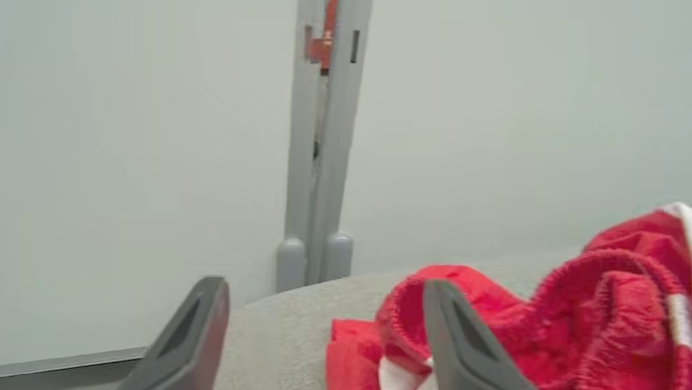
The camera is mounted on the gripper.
the surface at (161, 371) depth (from camera): 78 millimetres
camera depth of the surface at (667, 61): 735 millimetres
camera depth of the surface at (239, 371): 307 millimetres
